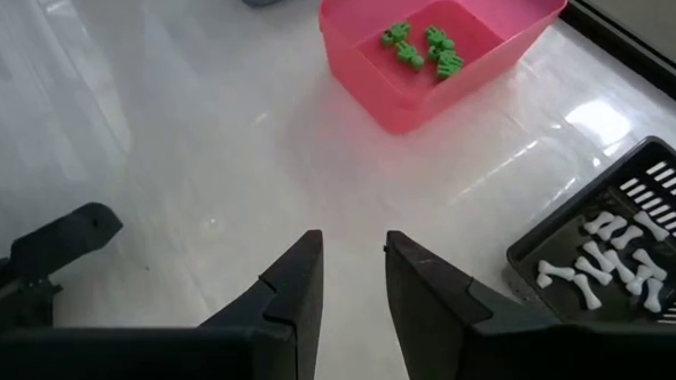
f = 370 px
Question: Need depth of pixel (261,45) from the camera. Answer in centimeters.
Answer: 37.7 centimeters

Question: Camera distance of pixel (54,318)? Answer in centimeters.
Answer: 26.5 centimeters

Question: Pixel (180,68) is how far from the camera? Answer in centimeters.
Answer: 36.4 centimeters

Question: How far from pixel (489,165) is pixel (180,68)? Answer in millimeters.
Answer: 306 millimeters

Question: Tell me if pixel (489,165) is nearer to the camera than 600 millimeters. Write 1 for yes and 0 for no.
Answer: 1

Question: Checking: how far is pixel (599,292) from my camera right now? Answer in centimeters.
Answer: 27.8 centimeters

